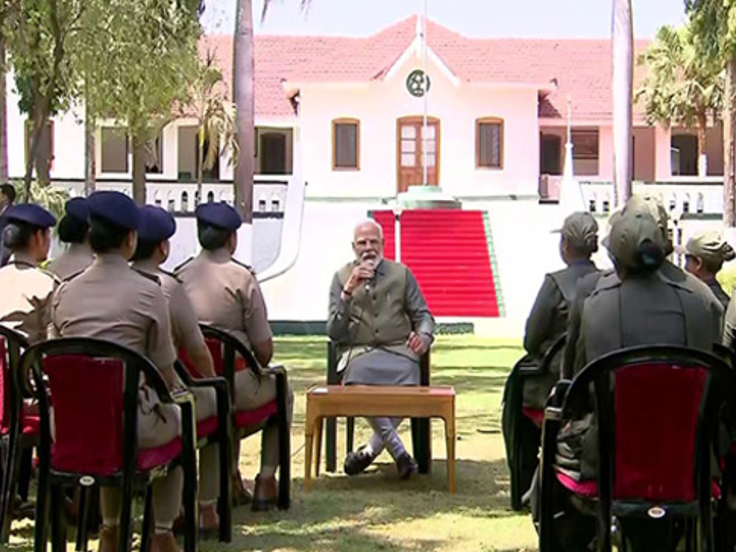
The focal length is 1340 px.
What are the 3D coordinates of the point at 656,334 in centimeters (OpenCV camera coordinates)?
(100, 20, 465)

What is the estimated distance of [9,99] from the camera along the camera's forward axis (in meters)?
36.0

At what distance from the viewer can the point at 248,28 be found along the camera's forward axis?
23.6 meters

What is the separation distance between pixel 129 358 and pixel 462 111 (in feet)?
102

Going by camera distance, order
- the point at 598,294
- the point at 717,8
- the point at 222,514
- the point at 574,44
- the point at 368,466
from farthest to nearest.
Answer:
the point at 574,44 > the point at 717,8 > the point at 368,466 > the point at 222,514 > the point at 598,294

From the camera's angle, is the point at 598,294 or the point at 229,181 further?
the point at 229,181

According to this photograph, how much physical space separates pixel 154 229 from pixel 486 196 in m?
29.7

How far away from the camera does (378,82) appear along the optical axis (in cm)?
3562

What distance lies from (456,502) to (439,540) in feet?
2.99

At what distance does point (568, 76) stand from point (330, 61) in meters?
6.96

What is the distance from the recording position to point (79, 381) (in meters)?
5.09

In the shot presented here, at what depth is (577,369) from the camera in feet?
16.3

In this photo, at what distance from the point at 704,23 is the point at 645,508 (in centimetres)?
2095

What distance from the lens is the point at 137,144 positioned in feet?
83.7

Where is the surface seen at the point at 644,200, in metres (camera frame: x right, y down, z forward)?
(1.11, -0.30, 5.39)

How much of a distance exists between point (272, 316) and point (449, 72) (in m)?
17.1

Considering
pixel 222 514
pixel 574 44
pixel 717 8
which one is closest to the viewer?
pixel 222 514

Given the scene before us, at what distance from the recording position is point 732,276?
59.9 feet

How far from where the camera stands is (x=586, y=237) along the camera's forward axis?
658 cm

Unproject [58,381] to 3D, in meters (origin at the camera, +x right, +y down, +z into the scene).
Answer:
(-1.17, 0.40, 5.12)

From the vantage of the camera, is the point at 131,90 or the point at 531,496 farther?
the point at 131,90

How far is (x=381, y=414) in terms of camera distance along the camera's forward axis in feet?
23.4

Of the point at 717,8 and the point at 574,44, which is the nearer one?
the point at 717,8
